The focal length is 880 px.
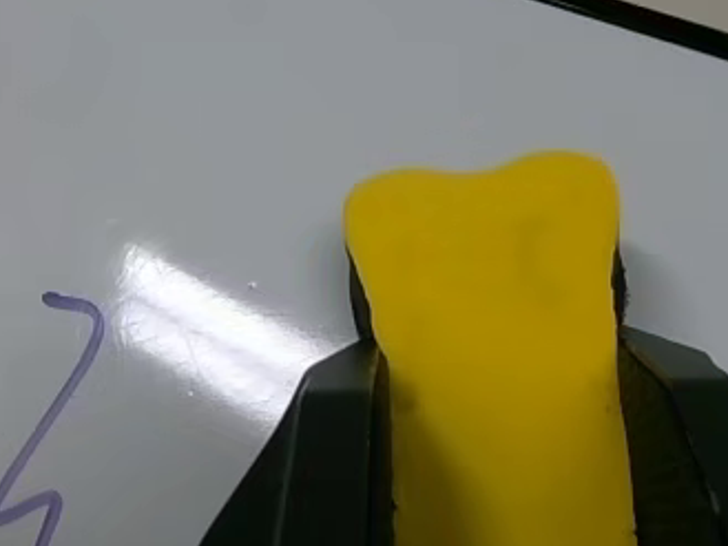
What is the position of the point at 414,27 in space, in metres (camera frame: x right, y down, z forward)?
(0.008, -0.039, 0.139)

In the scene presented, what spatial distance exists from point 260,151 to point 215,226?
14 mm

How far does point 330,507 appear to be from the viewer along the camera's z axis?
0.226ft

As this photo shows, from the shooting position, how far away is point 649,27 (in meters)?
0.132

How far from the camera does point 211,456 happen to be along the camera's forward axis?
122mm

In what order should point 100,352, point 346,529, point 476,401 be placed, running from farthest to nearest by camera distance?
point 100,352 > point 476,401 > point 346,529

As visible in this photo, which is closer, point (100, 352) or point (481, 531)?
point (481, 531)

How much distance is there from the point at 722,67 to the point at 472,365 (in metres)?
0.065

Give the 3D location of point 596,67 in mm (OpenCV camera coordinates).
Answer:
(35, -31, 129)

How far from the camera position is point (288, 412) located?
0.083m

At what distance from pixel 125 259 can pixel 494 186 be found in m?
0.061

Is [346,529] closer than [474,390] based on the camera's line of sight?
Yes

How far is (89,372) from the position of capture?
0.130 m

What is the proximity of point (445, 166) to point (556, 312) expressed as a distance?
3.7 centimetres

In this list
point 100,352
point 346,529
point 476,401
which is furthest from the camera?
point 100,352

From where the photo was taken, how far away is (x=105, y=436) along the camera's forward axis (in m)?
0.126

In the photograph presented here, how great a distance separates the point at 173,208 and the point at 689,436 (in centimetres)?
8.9

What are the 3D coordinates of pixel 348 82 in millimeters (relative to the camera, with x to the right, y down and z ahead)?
(-2, -30, 138)

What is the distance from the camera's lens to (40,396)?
13.1 cm

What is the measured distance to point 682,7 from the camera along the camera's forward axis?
13.3cm

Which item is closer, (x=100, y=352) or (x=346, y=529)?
(x=346, y=529)

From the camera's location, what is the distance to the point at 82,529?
4.79 inches

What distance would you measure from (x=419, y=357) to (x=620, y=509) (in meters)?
0.027
